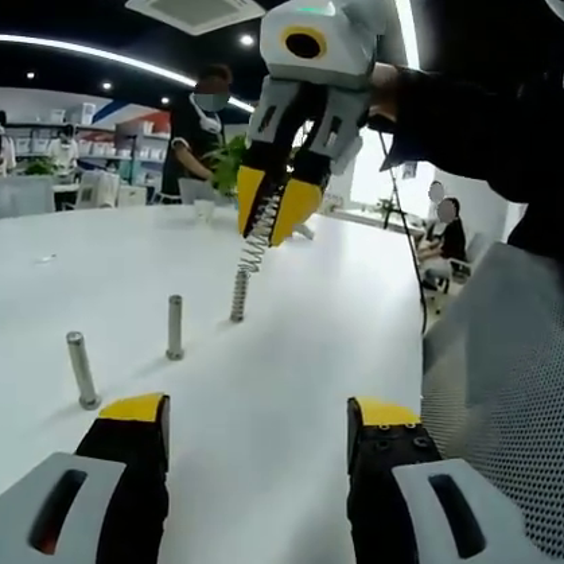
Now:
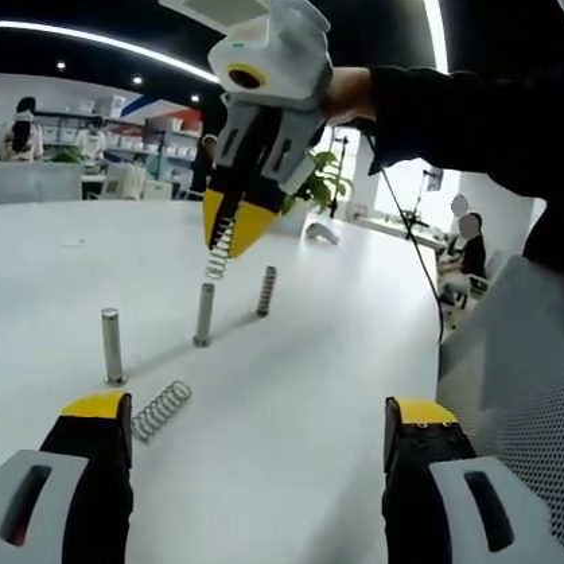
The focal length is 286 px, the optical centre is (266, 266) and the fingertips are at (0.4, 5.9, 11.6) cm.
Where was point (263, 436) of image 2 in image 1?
[241, 449]
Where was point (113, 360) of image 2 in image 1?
[84, 383]
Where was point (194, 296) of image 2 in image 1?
[164, 309]
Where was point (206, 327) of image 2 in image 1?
[178, 340]
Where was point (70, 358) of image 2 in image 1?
[47, 378]
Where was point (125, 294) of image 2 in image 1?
[100, 309]
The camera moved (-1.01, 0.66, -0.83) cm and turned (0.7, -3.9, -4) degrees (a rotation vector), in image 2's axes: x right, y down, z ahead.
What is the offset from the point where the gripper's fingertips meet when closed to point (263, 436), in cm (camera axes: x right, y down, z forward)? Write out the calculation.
Match in image 1: (241, 449)
Lens distortion: too large to triangulate
Estimated depth ≈ 16.0 cm
Right of the camera ≈ -0.2 cm
Down from the camera ≈ 10.9 cm
Offset = (right, down, depth) − fingertips = (-0.2, 10.9, 16.0) − (0.4, 5.9, 11.6) = (-0.6, 5.0, 4.4) cm
Between the fingers? no
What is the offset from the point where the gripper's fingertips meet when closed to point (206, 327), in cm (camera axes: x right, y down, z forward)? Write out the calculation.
Match in image 1: (178, 340)
Lens distortion: too large to triangulate
Estimated depth ≈ 24.0 cm
Right of the camera ≈ -5.2 cm
Down from the camera ≈ 5.3 cm
Offset = (right, down, depth) − fingertips = (-5.2, 5.3, 24.0) − (0.4, 5.9, 11.6) = (-5.6, -0.6, 12.4) cm
Between the fingers? no
